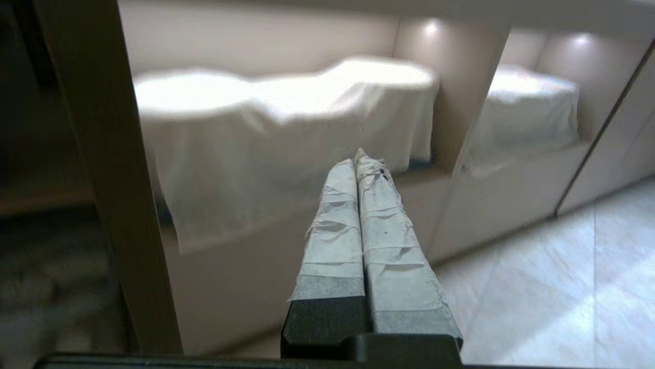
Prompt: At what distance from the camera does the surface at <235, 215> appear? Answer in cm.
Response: Depth: 67.3 centimetres.

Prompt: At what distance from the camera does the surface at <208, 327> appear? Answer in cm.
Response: Depth: 77.9 centimetres.

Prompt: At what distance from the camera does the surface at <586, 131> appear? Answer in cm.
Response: Depth: 133.7 centimetres.

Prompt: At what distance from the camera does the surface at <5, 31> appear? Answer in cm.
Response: Depth: 62.1 centimetres.

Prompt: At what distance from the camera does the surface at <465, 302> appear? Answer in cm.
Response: Depth: 109.8 centimetres.

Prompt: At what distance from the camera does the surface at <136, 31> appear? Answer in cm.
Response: Depth: 67.9 centimetres.

